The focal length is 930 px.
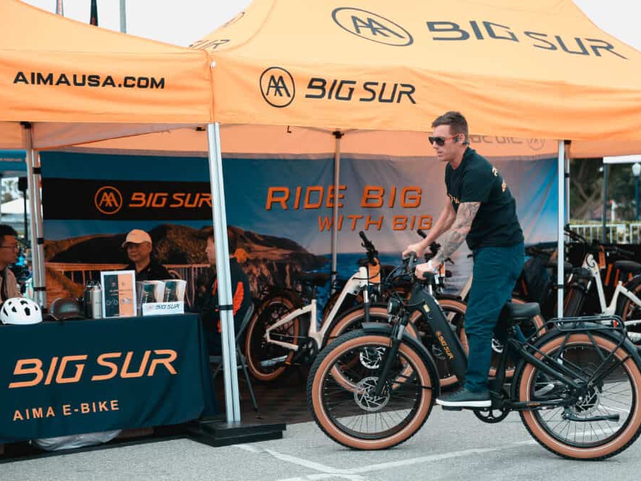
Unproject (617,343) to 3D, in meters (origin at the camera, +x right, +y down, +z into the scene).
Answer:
(1.68, 0.58, 5.22)

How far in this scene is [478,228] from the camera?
5.49m

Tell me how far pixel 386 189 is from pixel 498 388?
502 cm

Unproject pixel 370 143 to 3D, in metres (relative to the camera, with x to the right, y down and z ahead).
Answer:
(0.54, -1.05, 10.01)

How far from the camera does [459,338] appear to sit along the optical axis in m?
6.00

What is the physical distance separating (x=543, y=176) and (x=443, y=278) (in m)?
2.92

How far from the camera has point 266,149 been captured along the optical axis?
30.8ft

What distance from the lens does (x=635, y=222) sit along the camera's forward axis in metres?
21.6

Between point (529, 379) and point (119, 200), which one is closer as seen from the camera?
point (529, 379)

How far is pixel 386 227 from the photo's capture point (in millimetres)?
10184

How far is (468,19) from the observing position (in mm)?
8266

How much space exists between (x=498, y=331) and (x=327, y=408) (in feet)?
3.63

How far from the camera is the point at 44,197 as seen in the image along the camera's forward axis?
8.48 m

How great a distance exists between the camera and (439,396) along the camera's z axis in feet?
18.1

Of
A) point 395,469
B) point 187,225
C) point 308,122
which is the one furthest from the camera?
point 187,225

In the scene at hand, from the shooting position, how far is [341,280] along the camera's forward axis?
31.9ft

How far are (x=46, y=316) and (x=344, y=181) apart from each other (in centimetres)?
439

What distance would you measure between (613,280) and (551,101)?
3.99 m

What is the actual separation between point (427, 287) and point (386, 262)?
2.12 meters

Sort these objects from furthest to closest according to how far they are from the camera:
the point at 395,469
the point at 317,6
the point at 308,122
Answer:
the point at 317,6, the point at 308,122, the point at 395,469

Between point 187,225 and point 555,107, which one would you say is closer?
point 555,107

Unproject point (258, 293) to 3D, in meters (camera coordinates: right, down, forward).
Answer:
(-0.62, 0.53, 9.33)

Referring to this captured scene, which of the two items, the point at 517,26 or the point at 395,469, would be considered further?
the point at 517,26
